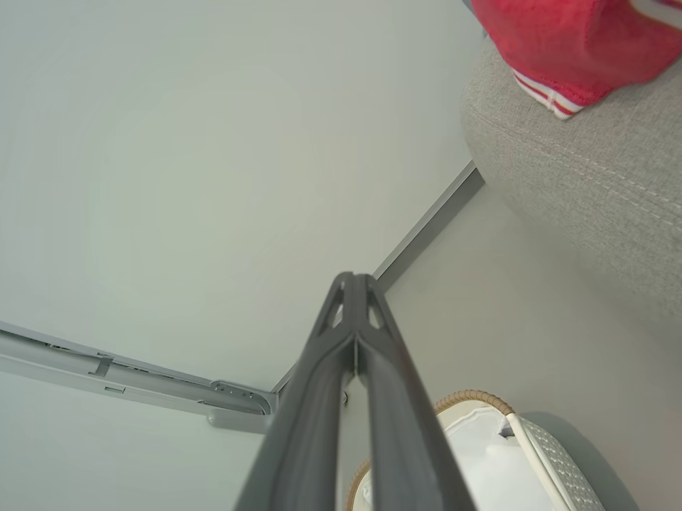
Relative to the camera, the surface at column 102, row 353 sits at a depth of 77.5cm.
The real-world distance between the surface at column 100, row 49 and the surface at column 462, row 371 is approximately 73.5cm.
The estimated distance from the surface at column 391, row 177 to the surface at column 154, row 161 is 41.9cm.
